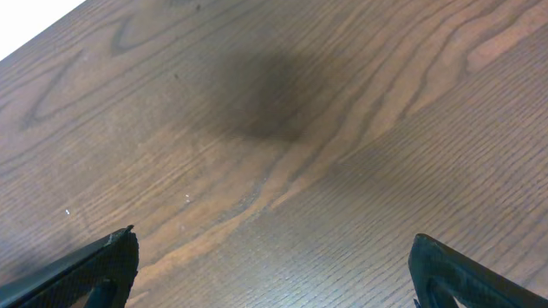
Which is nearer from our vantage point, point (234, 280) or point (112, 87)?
point (234, 280)

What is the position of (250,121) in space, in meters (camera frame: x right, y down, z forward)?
(-0.024, -0.033, 0.281)

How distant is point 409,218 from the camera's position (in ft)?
0.788

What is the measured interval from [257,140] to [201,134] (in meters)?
0.059

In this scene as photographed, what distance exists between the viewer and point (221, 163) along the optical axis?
0.276 meters

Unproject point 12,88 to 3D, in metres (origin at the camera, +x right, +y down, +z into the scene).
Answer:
(-0.321, -0.081, 0.338)

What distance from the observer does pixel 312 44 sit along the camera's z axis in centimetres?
28.8

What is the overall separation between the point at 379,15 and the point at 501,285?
11.16 inches

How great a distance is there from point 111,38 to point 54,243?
9.33 inches

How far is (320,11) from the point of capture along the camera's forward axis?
0.965ft

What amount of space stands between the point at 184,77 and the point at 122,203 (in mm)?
146

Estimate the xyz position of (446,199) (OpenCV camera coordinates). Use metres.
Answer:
(0.146, 0.039, 0.238)

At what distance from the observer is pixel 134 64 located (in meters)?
0.317

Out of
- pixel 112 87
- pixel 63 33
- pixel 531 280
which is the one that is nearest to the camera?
pixel 531 280

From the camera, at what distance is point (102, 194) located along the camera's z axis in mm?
290

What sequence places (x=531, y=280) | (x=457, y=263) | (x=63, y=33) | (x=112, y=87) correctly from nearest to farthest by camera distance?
(x=457, y=263)
(x=531, y=280)
(x=112, y=87)
(x=63, y=33)

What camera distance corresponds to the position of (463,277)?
0.069 m

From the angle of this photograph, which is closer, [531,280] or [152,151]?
[531,280]

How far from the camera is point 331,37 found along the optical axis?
11.26 inches

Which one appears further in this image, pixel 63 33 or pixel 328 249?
pixel 63 33

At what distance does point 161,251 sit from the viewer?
0.879 feet

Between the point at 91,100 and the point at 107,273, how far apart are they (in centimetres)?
30.2
